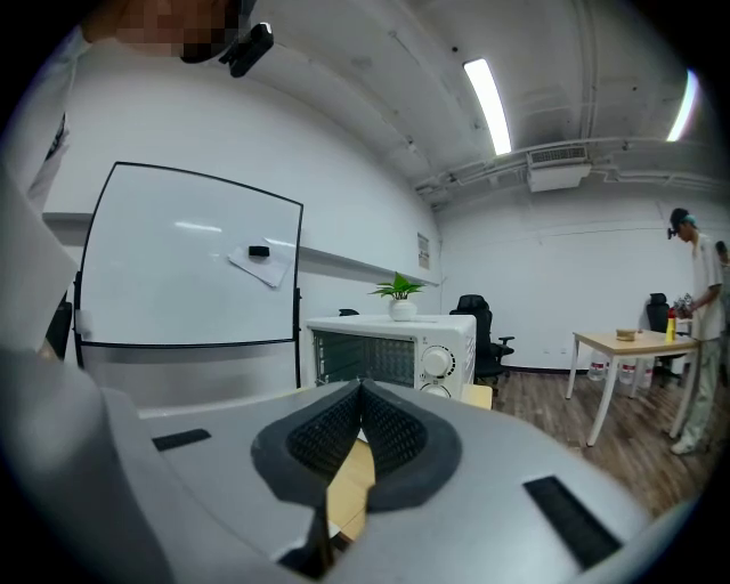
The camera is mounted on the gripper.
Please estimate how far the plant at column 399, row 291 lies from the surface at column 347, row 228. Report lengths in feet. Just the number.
4.2
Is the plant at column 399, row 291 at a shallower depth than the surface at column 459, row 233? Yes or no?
yes
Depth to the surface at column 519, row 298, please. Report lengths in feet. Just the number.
6.7
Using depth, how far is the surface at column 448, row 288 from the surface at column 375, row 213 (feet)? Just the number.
6.2
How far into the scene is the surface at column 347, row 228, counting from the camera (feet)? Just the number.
4.8
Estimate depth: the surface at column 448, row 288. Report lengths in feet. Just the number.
9.3
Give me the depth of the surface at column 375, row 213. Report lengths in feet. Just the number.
5.8
